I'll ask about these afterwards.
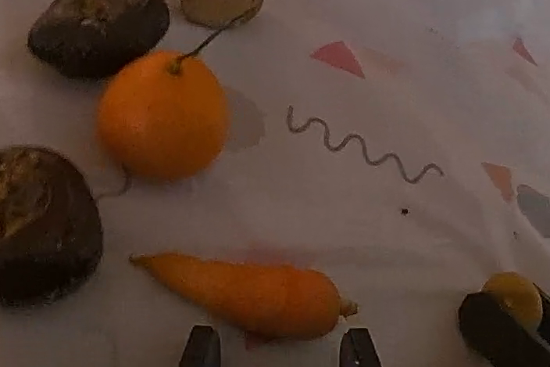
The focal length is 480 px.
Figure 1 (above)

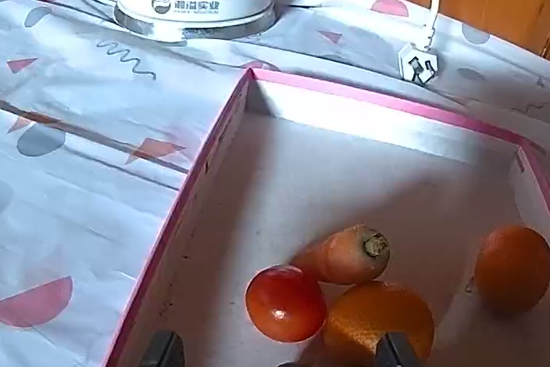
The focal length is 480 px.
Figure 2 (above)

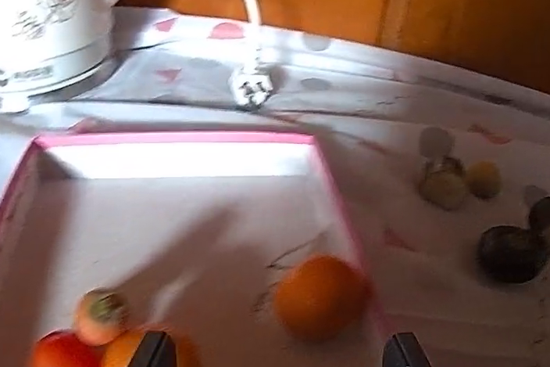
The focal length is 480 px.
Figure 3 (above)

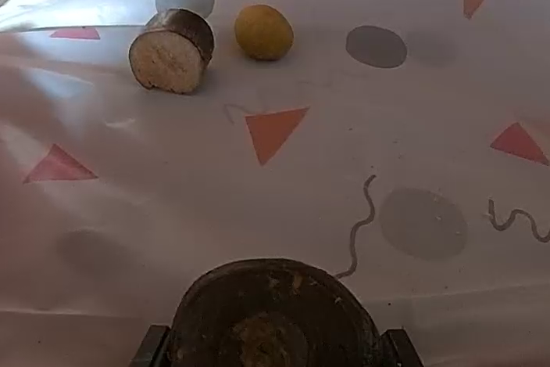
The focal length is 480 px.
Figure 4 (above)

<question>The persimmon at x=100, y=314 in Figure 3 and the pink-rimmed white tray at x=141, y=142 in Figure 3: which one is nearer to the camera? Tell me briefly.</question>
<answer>That would be the persimmon.</answer>
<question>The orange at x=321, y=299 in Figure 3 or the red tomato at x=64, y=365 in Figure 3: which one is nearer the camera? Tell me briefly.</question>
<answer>The red tomato.</answer>
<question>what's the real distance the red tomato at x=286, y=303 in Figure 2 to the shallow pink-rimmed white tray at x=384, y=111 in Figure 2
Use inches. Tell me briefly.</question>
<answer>About 6.7 inches, straight-line.</answer>
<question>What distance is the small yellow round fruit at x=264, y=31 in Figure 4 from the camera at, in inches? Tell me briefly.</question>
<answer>It's roughly 8.2 inches from the lens.</answer>
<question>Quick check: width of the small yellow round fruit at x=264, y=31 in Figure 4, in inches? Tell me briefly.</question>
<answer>1.1 inches, roughly.</answer>
